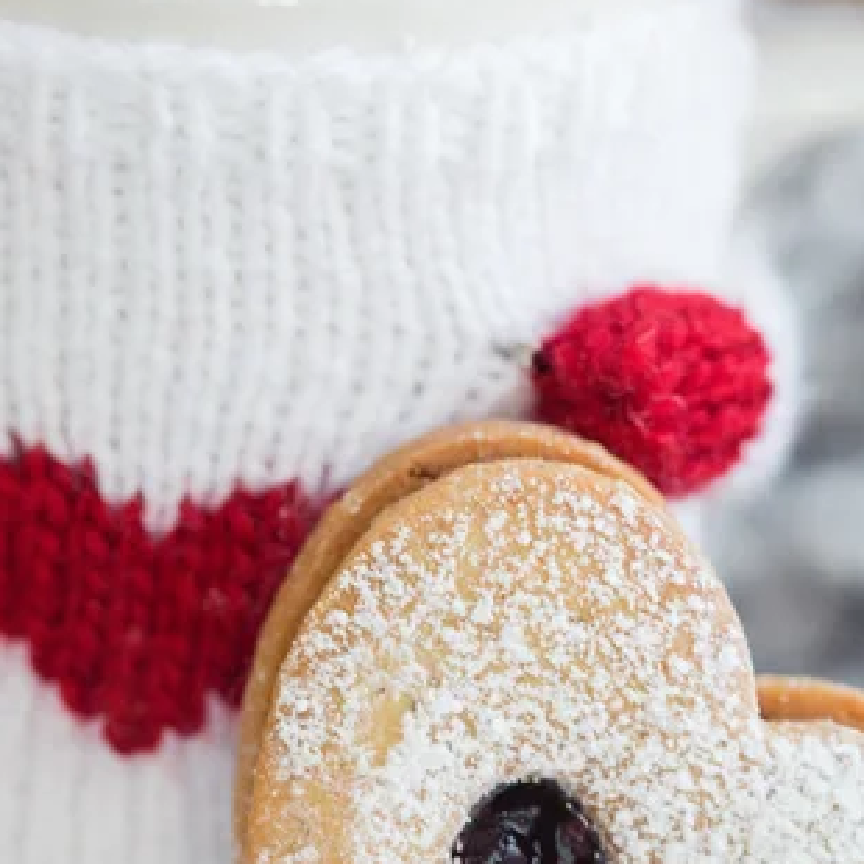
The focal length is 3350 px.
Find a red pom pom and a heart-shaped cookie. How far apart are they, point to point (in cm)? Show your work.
Red pom pom: pixel (659, 383), depth ~ 26.2 cm
Heart-shaped cookie: pixel (675, 815), depth ~ 25.6 cm
Offset in the image plane ~ 3.3 cm
Depth offset = 26.2 - 25.6 = 0.6 cm
Total distance = sqrt(offset in the image plane**2 + depth offset**2) = sqrt(3.3**2 + 0.6**2) = 3.4 cm
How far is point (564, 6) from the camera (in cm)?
26.3
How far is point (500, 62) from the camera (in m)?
0.257
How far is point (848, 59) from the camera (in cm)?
29.9
